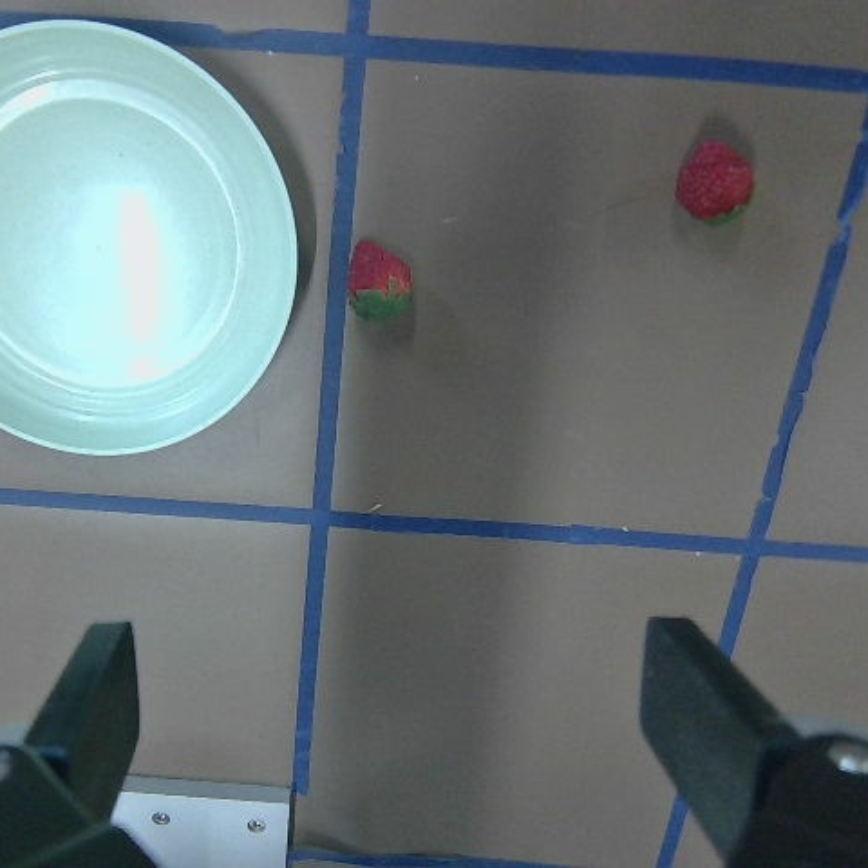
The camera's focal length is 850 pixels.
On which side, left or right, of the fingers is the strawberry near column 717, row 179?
right
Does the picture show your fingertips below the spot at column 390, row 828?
no
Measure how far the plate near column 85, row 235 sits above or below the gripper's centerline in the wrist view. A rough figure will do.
up 8 centimeters
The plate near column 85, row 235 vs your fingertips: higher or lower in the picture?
higher
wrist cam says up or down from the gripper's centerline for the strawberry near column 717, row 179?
up
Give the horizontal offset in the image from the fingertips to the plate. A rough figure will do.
left 13 centimeters
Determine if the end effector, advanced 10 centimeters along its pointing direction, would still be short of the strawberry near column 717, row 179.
yes
